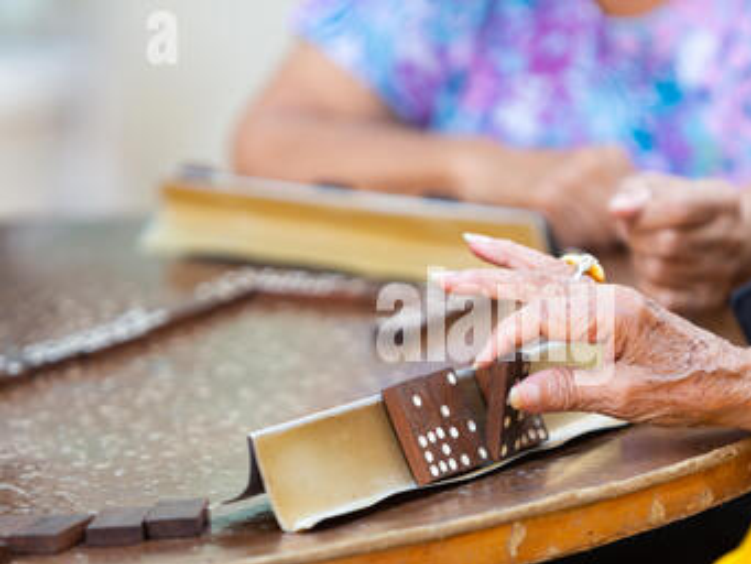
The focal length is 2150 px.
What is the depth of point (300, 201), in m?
1.35
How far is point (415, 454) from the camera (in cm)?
94.7
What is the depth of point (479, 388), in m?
0.98
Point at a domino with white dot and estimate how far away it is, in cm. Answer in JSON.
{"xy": [437, 428], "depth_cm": 95.6}
